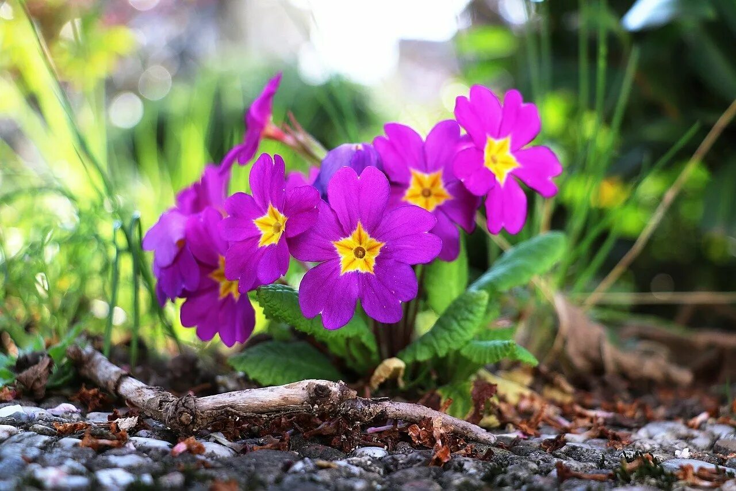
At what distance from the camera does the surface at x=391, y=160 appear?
About 0.228 m
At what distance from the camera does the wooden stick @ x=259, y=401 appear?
About 0.204 m
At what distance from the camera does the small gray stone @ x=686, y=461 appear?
About 0.208 m
